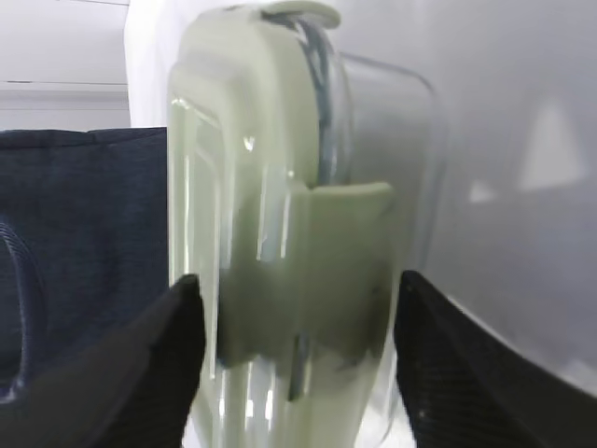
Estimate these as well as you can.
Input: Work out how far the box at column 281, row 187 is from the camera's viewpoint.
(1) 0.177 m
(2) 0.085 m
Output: (2) 0.085 m
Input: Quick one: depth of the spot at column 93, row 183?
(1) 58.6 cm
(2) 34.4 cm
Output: (2) 34.4 cm
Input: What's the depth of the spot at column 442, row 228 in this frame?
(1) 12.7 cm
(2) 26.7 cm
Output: (1) 12.7 cm
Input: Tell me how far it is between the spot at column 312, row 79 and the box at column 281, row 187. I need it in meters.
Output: 0.022 m
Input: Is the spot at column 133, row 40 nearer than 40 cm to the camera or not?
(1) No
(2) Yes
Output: (1) No
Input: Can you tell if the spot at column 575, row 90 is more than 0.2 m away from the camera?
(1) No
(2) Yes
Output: (1) No
